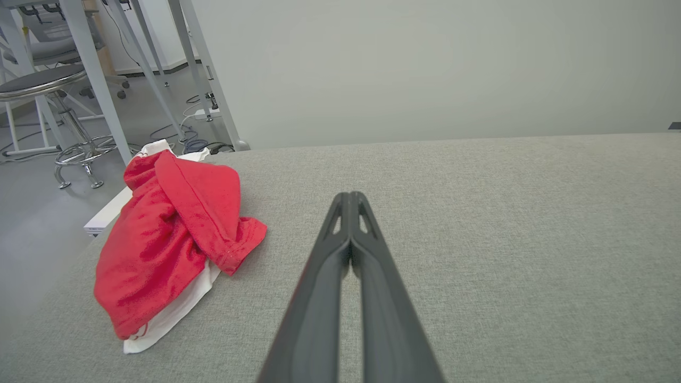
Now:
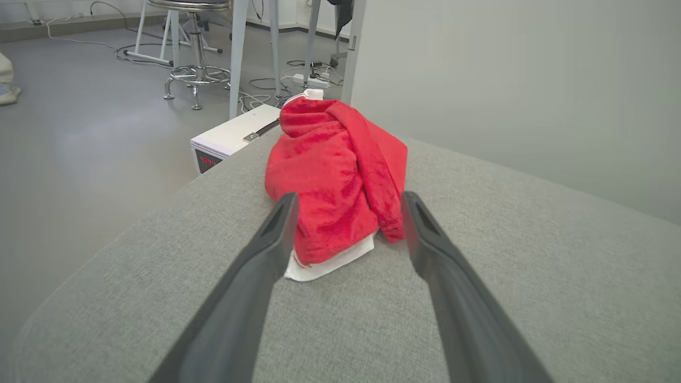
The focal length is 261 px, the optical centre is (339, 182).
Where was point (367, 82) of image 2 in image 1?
[240, 105]
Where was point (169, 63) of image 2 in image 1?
[56, 148]
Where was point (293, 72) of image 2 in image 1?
[193, 110]
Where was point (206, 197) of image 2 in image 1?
[56, 298]
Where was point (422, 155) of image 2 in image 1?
[283, 166]
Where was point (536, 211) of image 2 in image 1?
[384, 182]
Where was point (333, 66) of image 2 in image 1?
hidden
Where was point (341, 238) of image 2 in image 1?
[157, 299]
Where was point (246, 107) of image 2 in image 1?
hidden
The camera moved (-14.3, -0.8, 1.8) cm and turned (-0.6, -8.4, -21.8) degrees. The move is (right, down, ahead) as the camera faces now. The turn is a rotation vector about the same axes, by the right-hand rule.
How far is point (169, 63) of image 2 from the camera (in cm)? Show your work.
Match in image 1: (56, 148)
Lens distortion: too large to triangulate
Depth by eye ≈ 158.7 cm
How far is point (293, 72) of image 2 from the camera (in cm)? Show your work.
Match in image 1: (193, 110)
Lens distortion: small
With the camera's turn undone = (193, 110) rotated by (0.6, 8.4, 21.8) degrees = (273, 72)
Disparity in x = 273 − 293 = -20 px
Pixels from centre = 273 − 339 = -66 px
Depth = (focal length × move right − pixels from centre × move ahead) / disparity = (261 × (-14.3) − (-66) × 1.8) / (-20) = (-3732.3 − (-118.8)) / (-20) = -3613.5 / (-20) = 180.7 cm
